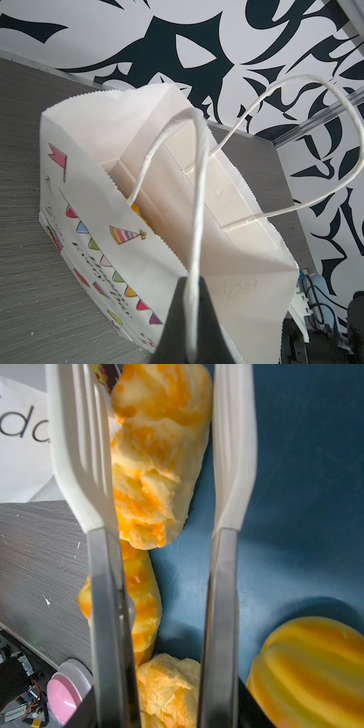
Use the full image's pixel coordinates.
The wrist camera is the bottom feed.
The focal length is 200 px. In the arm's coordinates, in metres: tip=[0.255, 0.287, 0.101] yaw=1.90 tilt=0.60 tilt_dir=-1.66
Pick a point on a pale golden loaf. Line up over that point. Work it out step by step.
Pale golden loaf: at (156, 458)
Spot straight below the gripper: (220, 595)
Offset right in the picture: about -0.028 m
Offset up in the picture: about 0.090 m
Picture right, in the arm's axes = (cos(yaw), sin(yaw)) = (cos(1.90), sin(1.90)) = (-0.323, 0.946)
Picture up, in the arm's axes = (-sin(yaw), cos(yaw)) = (-0.946, -0.323)
Move = offset right * picture right + offset up * picture up = -0.028 * (-0.323, 0.946) + 0.090 * (-0.946, -0.323) = (-0.076, -0.056) m
Goal = tip + move = (0.255, 0.287) + (-0.076, -0.056) = (0.179, 0.231) m
Length of the move = sqrt((-0.076)^2 + (-0.056)^2) = 0.094 m
Lined up before moving (within 0.02 m)? 0.094 >= 0.02, so no
